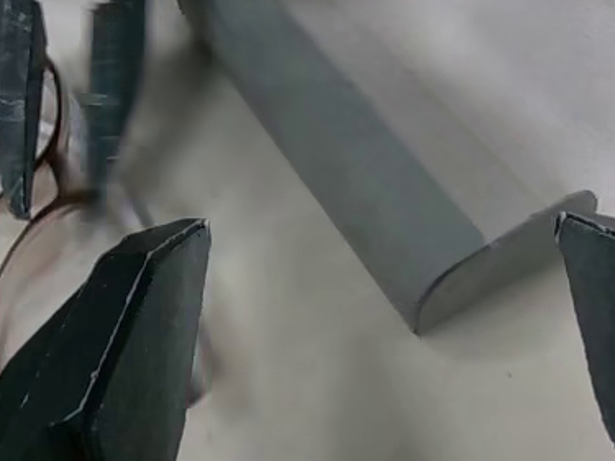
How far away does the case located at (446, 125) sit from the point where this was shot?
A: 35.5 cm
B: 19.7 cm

B: 19.7 cm

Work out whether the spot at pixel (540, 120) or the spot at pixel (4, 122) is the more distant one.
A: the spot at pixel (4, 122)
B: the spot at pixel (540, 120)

B: the spot at pixel (540, 120)

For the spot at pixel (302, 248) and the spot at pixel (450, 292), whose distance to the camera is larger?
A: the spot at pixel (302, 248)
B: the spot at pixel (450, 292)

A: the spot at pixel (302, 248)

